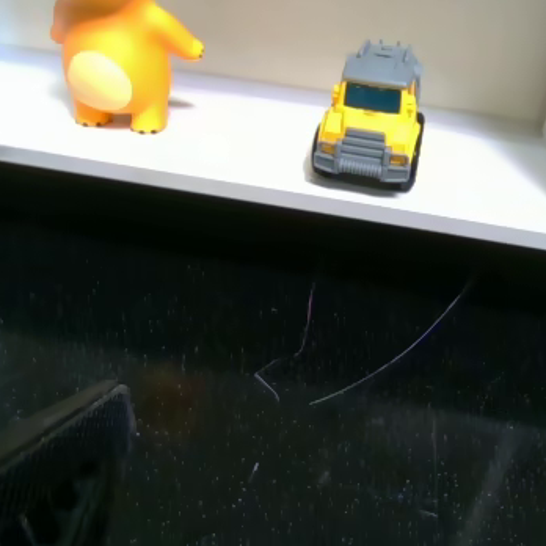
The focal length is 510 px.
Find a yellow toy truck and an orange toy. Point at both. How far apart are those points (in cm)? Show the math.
Yellow toy truck: at (367, 137), depth ≈ 28.0 cm
Orange toy: at (116, 33), depth ≈ 30.6 cm
Difference across the image ≈ 16.6 cm
Depth difference = 30.6 − 28.0 = 2.6 cm
Straight-line distance = √(difference across the image² + depth difference²) = √(16.6² + 2.6²) = 16.8 cm
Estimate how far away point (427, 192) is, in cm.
31.7
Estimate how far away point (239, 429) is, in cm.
27.0
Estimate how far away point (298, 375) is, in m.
0.304
